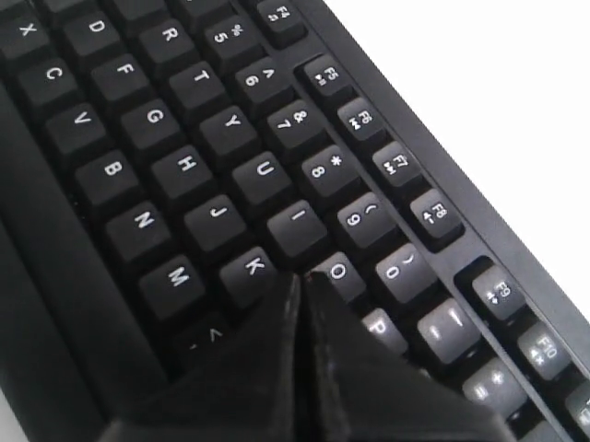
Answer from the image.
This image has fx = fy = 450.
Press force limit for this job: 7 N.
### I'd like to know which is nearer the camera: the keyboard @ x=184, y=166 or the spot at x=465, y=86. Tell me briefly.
Should be the keyboard @ x=184, y=166.

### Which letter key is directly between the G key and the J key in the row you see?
The H key

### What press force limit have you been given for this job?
7 N

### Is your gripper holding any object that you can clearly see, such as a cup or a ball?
No, none clearly visible

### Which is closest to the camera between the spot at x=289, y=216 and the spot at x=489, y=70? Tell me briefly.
The closer one is the spot at x=289, y=216.

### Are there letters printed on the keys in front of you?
Yes, there are

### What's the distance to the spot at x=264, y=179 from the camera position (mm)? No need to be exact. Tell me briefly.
The depth is 137 mm.

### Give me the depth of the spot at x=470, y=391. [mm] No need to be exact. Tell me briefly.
About 122 mm from the camera.

